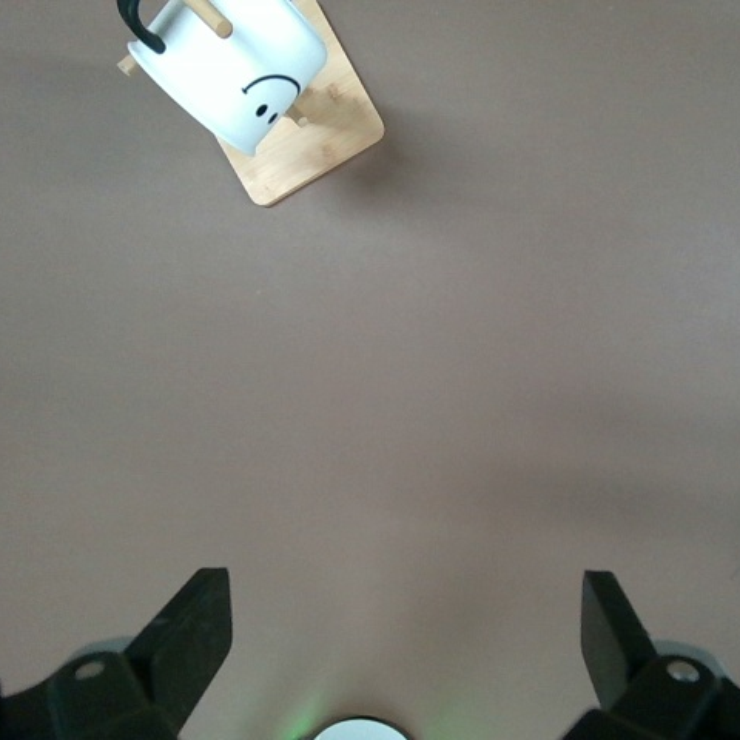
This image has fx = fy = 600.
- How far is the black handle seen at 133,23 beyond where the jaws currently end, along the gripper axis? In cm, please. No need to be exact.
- approx. 18 cm
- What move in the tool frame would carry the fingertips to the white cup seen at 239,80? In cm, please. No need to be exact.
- left by 11 cm / up by 22 cm / forward by 21 cm
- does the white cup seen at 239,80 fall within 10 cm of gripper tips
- no
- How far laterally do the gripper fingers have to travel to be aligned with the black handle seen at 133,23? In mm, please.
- left by 162 mm
